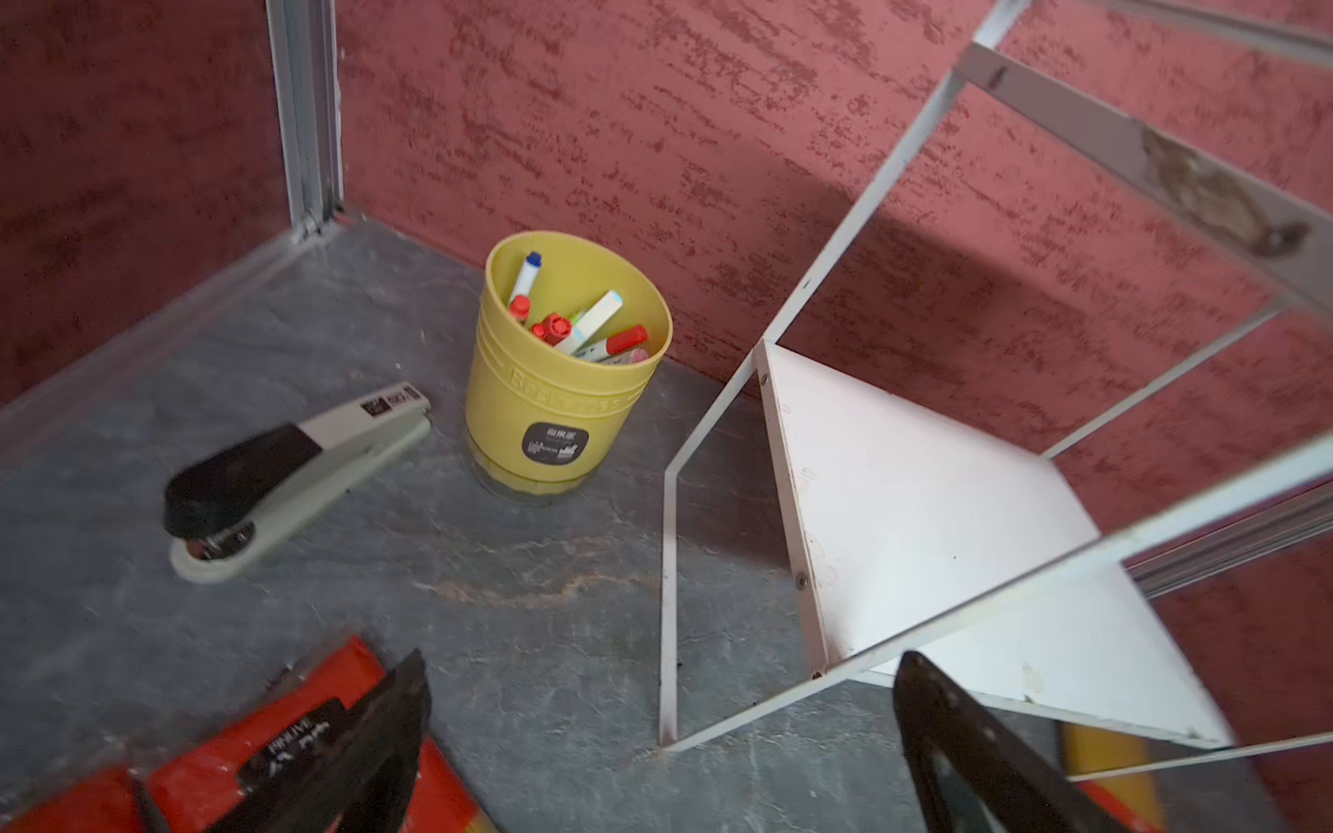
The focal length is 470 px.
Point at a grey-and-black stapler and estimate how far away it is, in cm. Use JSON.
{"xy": [289, 476], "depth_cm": 25.4}
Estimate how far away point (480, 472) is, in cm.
35.7
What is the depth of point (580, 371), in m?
0.247
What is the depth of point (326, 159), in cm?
45.6
